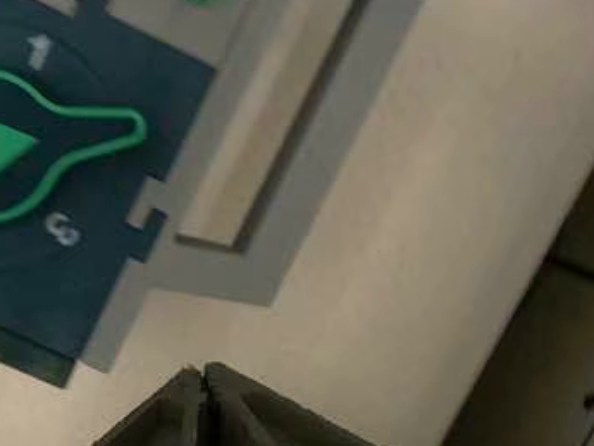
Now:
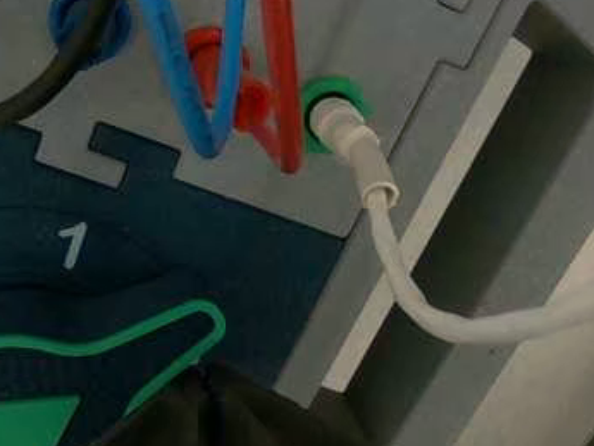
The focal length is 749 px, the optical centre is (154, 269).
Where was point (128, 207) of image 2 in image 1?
[75, 31]
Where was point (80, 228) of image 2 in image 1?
[42, 38]
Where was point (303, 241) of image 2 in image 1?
[188, 70]
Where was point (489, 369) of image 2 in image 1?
[321, 184]
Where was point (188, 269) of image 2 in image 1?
[112, 78]
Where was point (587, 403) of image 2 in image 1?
[459, 360]
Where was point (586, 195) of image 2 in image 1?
[375, 56]
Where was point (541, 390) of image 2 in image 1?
[418, 341]
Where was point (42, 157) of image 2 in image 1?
out of view
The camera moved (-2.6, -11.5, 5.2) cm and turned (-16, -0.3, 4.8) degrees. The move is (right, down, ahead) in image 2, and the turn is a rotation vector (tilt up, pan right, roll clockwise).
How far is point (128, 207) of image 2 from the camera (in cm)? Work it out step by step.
Match in image 1: (75, 31)
Lens distortion: small
Corrected for the turn = (75, 31) rotated by (16, 0.3, -4.8) degrees = (36, -220)
Shift in y = -220 - 207 = -427 px
Pixels from centre = -220 - 269 = -489 px
Depth = (focal length · move down - pixels from centre · move ahead) / shift = (749 · (-11.5) - (-489) · 5.2) / (-427) = (-8613.5 - (-2542.8)) / (-427) = -6070.7 / (-427) = 14.2 cm
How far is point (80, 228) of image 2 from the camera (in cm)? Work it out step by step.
Match in image 1: (42, 38)
Lens distortion: small
Corrected for the turn = (42, 38) rotated by (16, 0.3, -4.8) degrees = (0, -207)
Shift in y = -207 - 228 = -435 px
Pixels from centre = -207 - 269 = -476 px
Depth = (focal length · move down - pixels from centre · move ahead) / shift = (749 · (-11.5) - (-476) · 5.2) / (-435) = (-8613.5 - (-2475.2)) / (-435) = -6138.3 / (-435) = 14.1 cm
